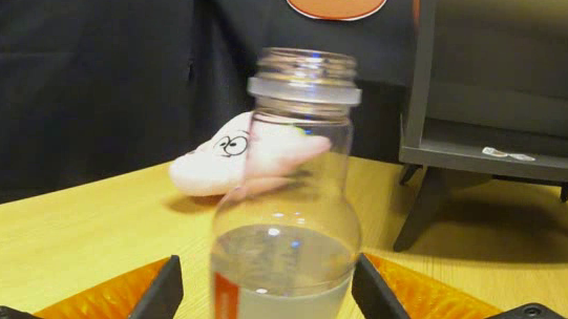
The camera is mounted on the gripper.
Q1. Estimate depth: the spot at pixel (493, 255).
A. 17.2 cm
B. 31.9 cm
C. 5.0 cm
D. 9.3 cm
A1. B

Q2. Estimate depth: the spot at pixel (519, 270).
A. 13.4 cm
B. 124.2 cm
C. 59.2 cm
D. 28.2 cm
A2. D

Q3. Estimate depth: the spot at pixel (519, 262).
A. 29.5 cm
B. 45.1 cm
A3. A

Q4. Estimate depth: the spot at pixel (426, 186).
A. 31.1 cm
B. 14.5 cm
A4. A

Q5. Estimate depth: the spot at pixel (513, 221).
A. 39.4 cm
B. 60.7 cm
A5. A

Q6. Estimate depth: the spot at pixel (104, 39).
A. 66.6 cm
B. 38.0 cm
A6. A

